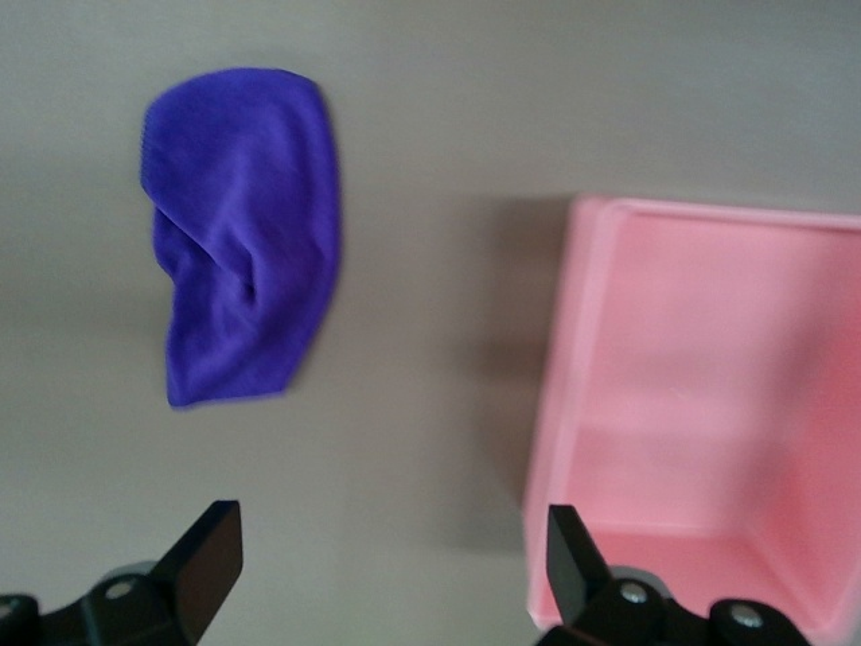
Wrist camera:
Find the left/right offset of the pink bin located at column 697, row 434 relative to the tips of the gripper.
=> Right by 9.4 inches
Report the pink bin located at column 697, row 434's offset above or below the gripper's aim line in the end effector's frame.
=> Down by 2.6 inches
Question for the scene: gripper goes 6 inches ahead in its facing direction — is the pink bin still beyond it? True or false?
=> True
